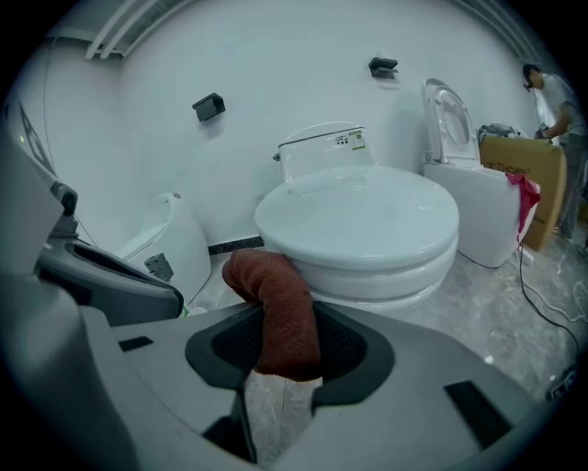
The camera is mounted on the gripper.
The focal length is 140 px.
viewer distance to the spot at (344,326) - 7 cm
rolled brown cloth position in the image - (277,299)
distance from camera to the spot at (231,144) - 76 cm
